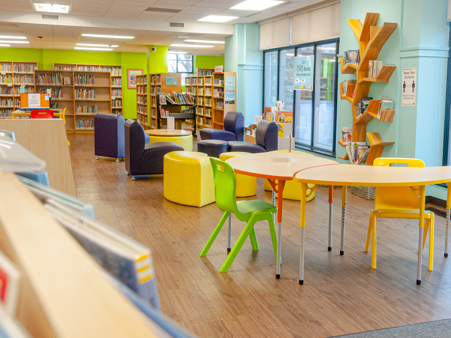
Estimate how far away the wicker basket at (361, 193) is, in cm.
546.1
